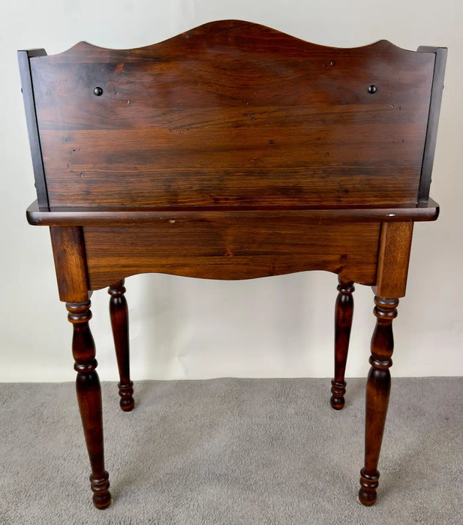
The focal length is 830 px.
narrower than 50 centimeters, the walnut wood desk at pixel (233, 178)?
no
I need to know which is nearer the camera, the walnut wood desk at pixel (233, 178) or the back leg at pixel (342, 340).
the walnut wood desk
